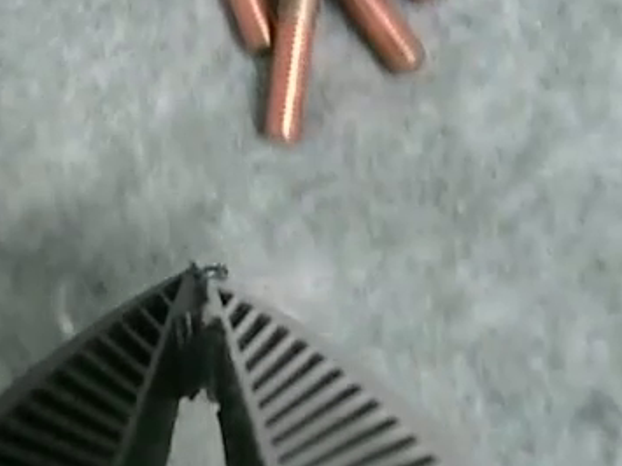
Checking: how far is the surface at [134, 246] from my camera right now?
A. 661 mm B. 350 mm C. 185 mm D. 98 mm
C. 185 mm
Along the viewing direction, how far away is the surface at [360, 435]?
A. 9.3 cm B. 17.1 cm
A. 9.3 cm
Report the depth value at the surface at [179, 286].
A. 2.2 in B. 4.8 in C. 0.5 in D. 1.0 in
B. 4.8 in
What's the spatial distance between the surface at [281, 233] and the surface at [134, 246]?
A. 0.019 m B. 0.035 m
B. 0.035 m
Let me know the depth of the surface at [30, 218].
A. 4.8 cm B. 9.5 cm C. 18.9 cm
C. 18.9 cm
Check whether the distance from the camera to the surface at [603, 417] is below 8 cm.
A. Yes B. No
B. No
